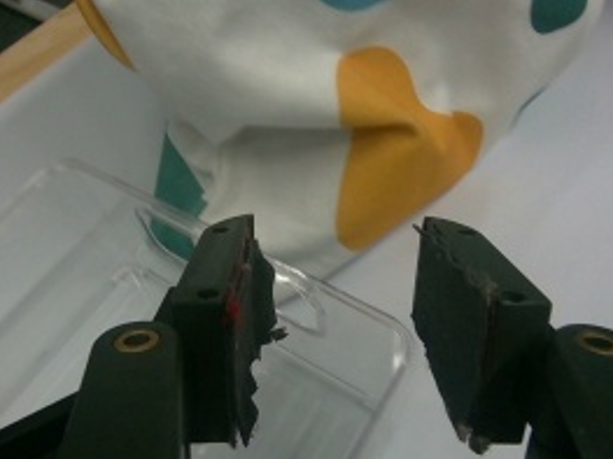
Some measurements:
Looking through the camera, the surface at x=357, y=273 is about ten inches away.
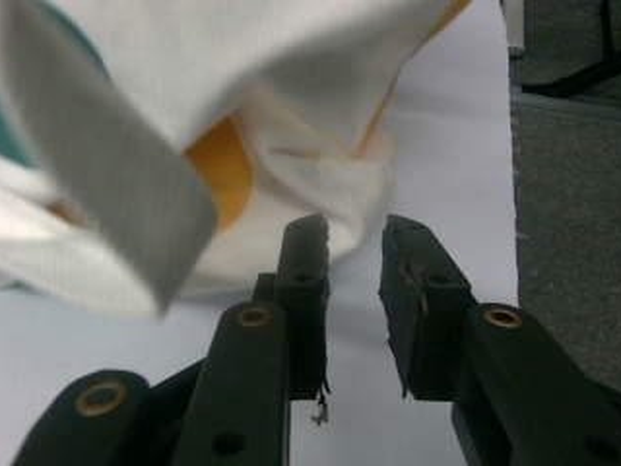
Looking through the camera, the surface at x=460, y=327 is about three inches away.
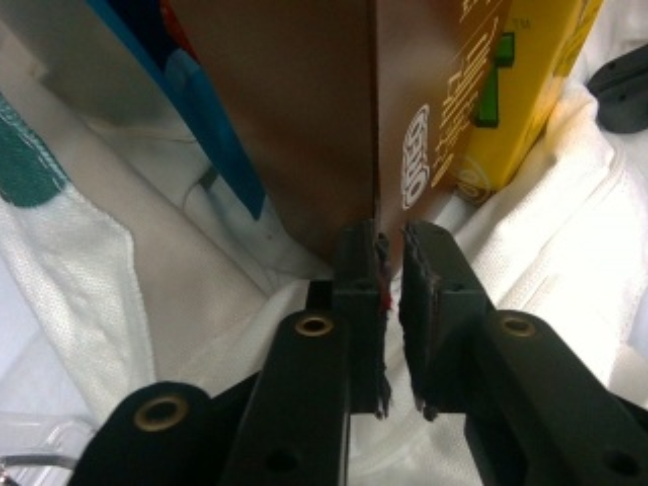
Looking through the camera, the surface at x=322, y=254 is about seven inches away.
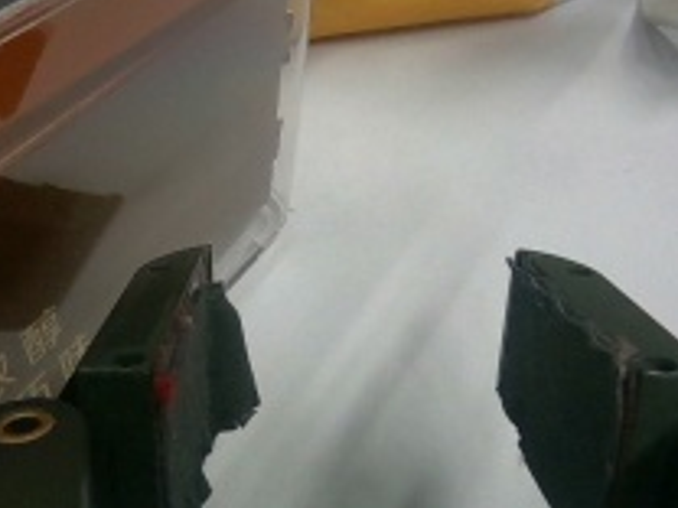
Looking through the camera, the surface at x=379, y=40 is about eight inches away.
